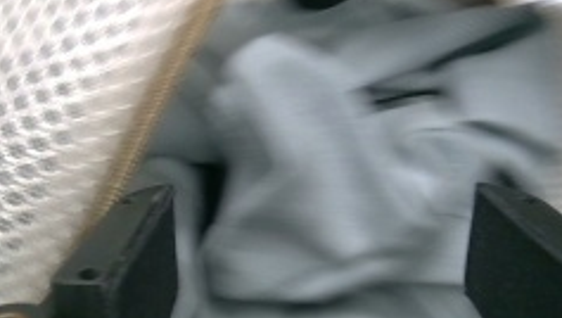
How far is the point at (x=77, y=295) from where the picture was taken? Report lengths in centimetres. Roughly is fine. roughly 6 cm
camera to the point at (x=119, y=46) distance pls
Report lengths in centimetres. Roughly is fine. roughly 11 cm
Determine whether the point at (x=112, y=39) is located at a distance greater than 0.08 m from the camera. yes
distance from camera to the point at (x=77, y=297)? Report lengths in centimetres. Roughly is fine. roughly 6 cm
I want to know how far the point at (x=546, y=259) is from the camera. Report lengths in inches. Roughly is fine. roughly 3 in
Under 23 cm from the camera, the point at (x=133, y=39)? yes
